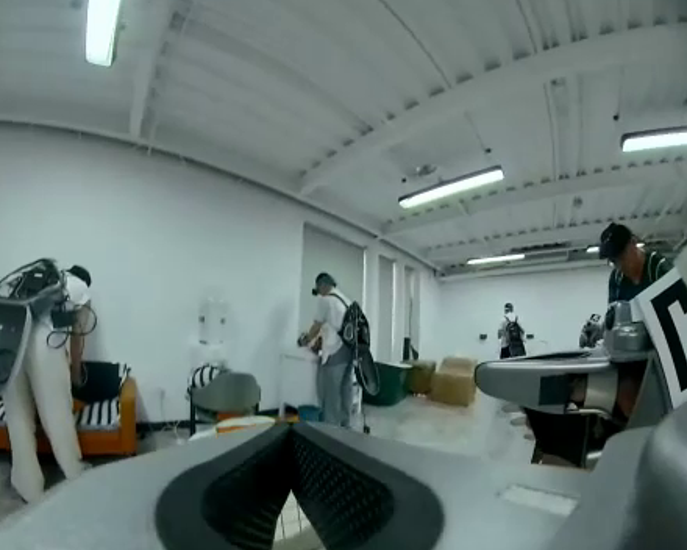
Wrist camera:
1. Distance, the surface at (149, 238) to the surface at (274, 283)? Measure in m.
1.37 m
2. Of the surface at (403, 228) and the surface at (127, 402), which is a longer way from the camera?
the surface at (403, 228)
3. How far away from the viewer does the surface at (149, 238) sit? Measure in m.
1.62 m
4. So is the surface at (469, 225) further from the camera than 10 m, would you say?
no
